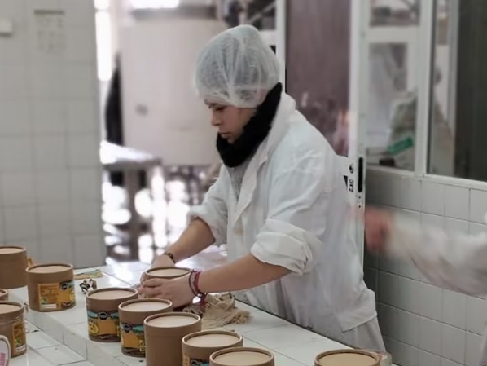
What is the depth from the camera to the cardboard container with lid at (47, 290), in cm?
197.4
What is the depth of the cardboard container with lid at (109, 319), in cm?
175.5
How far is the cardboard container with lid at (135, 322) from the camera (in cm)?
165.0
